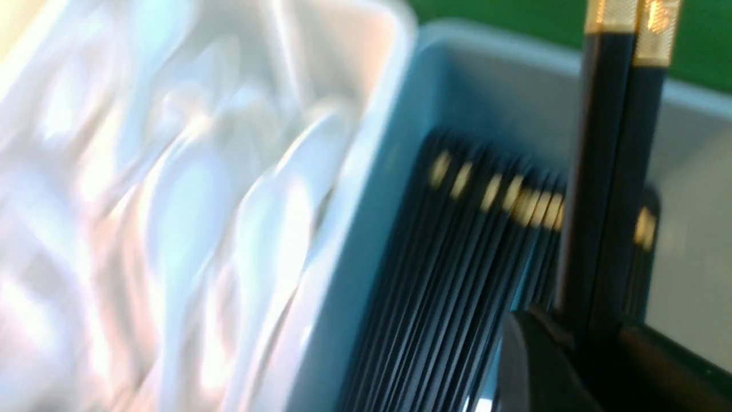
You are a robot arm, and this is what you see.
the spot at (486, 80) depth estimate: 12.7 in.
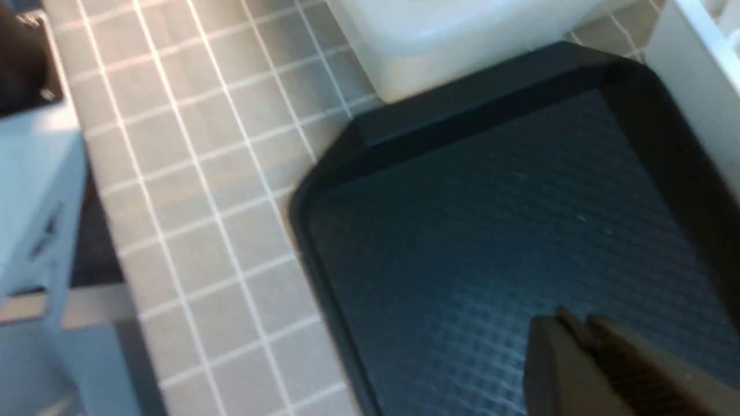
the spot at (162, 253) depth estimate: 14.2 in.
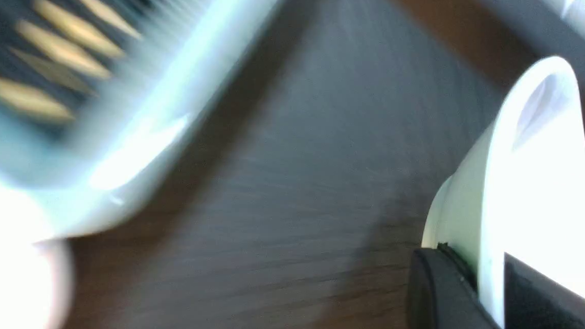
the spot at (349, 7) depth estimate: 10.7 in.
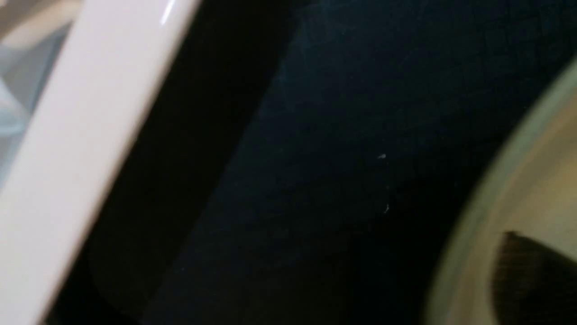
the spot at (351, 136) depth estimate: 6.0 in.
